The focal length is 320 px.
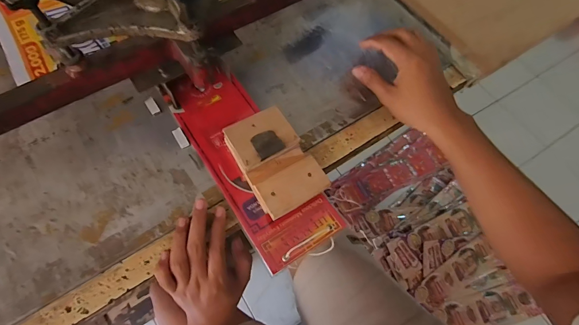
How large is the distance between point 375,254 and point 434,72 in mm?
827

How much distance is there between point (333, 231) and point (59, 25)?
0.361m

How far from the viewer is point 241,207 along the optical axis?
1.265ft

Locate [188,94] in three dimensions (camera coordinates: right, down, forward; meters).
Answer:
(-0.144, -0.097, 0.449)

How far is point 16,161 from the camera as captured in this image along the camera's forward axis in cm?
39.4

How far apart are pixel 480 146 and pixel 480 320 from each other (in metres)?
1.114

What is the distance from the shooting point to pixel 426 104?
1.324 feet

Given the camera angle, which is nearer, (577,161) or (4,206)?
(4,206)

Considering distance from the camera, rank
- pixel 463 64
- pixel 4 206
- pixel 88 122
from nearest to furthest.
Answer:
pixel 4 206 < pixel 88 122 < pixel 463 64

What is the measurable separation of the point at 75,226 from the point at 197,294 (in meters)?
0.166

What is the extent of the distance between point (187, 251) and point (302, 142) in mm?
200

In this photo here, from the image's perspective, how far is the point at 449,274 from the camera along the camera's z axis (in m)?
1.139

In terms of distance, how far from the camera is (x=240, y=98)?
1.492 ft

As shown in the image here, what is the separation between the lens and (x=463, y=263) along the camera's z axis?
1.148m

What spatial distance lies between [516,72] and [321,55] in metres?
1.732

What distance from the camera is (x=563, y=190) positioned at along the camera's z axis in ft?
5.376

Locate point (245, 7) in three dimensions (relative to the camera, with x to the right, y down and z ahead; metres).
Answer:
(-0.058, -0.205, 0.421)

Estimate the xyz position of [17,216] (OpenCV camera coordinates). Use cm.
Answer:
(-32.4, 6.4, 36.7)

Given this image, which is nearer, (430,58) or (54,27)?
(54,27)

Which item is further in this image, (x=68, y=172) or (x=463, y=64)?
(x=463, y=64)

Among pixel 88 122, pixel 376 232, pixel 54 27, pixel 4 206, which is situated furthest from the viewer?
pixel 376 232

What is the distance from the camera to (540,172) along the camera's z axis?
1.688m

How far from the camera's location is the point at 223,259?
371mm
